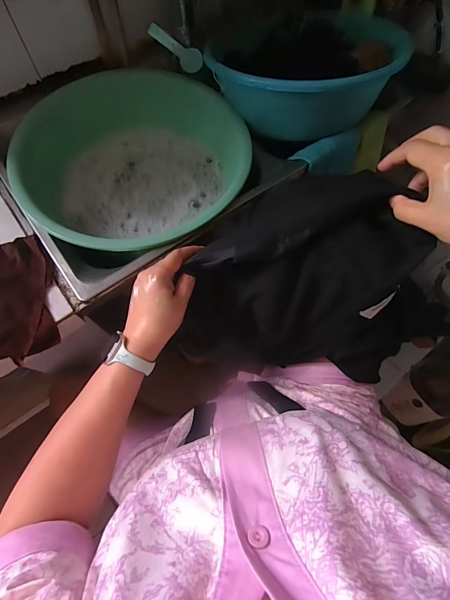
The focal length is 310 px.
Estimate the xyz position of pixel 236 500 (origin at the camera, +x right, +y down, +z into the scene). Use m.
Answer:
(0.009, 0.160, 0.248)

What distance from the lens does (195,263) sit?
0.392m

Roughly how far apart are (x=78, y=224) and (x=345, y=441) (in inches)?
21.84

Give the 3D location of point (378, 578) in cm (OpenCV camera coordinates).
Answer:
(8.8, 16.0, 17.8)

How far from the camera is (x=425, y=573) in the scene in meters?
0.179

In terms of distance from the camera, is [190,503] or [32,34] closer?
[190,503]

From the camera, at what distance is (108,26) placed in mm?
580

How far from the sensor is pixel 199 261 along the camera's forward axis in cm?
38.8

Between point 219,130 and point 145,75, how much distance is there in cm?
18.7

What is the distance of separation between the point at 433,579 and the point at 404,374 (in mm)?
838

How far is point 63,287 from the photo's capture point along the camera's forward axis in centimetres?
45.8

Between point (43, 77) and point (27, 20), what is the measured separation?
0.288 feet

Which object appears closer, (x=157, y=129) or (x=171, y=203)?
(x=171, y=203)

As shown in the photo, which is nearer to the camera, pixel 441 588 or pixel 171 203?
pixel 441 588

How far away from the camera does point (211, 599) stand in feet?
0.659

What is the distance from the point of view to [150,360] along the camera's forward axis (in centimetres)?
38.1

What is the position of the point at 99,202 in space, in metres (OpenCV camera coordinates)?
(-0.246, -0.192, 0.609)

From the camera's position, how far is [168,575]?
209 millimetres

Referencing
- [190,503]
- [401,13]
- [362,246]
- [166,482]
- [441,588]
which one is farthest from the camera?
[401,13]

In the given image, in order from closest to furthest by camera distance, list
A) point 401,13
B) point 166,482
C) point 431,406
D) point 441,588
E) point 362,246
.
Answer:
1. point 441,588
2. point 166,482
3. point 362,246
4. point 401,13
5. point 431,406

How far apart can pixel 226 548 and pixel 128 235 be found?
0.500 meters

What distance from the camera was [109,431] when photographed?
13.70 inches

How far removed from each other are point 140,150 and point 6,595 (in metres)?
0.693
